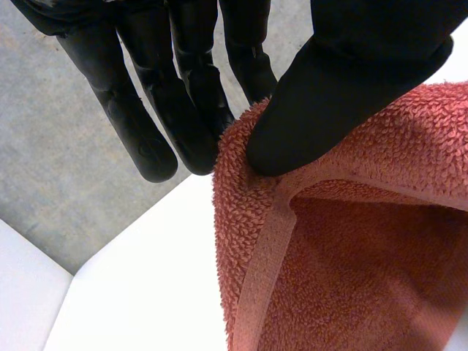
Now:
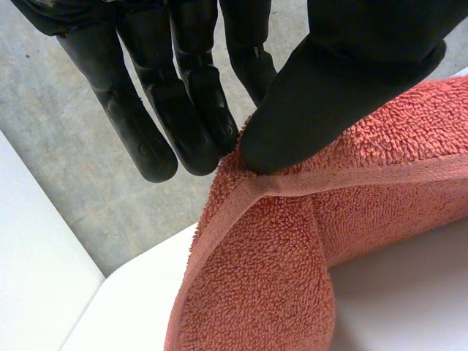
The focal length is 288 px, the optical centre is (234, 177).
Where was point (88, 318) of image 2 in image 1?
[63, 316]
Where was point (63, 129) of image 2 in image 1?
out of view
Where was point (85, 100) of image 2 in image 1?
[8, 107]
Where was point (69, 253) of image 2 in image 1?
[30, 261]
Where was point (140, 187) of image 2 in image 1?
[88, 185]
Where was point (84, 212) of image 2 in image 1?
[36, 219]
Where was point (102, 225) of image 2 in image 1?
[58, 228]
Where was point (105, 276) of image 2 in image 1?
[72, 274]
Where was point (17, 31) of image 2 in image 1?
out of view
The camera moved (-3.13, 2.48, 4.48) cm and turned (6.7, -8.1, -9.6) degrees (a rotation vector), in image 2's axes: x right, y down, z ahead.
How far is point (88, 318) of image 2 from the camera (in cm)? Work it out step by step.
In image 1: (63, 316)
Lens distortion: small
Corrected for the turn = (63, 316) rotated by (-6.7, 8.1, 9.6) degrees = (84, 320)
Parallax in x = 84 − 88 = -4 px, too small to triangulate
Depth by eye ≈ 46.1 cm
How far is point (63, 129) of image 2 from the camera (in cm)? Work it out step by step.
In image 1: out of view, so can't triangulate
Depth by eye ≈ 59.3 cm
